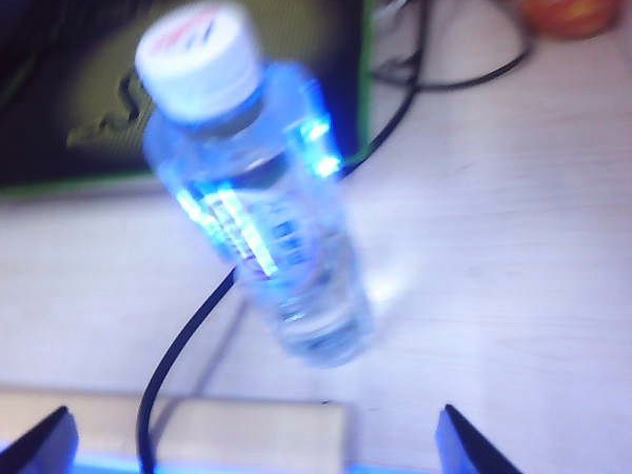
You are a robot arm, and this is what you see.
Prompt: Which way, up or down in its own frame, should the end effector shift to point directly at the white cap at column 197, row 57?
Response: Up

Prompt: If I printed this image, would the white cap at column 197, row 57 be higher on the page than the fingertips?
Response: Yes

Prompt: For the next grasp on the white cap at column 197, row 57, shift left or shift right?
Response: Left

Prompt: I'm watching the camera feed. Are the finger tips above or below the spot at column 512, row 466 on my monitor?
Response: Above

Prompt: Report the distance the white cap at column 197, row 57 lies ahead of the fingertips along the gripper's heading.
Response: Around 0.065 m

